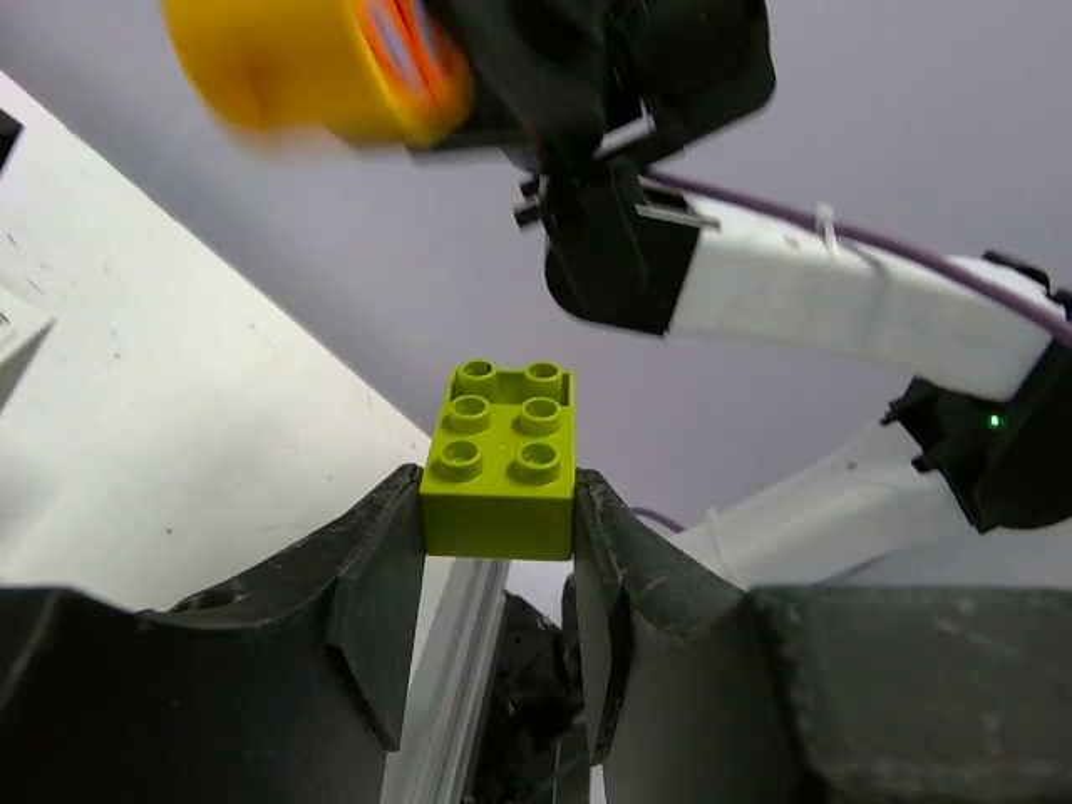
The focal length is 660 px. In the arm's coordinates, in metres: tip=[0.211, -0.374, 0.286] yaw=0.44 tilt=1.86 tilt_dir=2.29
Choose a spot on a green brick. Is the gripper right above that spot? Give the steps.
Green brick: at (499, 473)
Going straight down, the gripper lands at: (499, 482)
Error right in the picture: about -0.006 m
Error up in the picture: about -0.010 m
Picture right, in the arm's axes = (cos(yaw), sin(yaw)) = (cos(0.44), sin(0.44)) = (0.905, 0.426)
Picture up, in the arm's axes = (-sin(yaw), cos(yaw)) = (-0.426, 0.905)
Move = error right * picture right + error up * picture up = -0.006 * (0.905, 0.426) + (-0.010) * (-0.426, 0.905) = (-0.001, -0.012) m
Goal = tip + move = (0.211, -0.374) + (-0.001, -0.012) = (0.210, -0.386) m
Length of the move = sqrt((-0.001)^2 + (-0.012)^2) = 0.012 m
Lined up (within 0.02 m)? 0.012 < 0.02, so yes
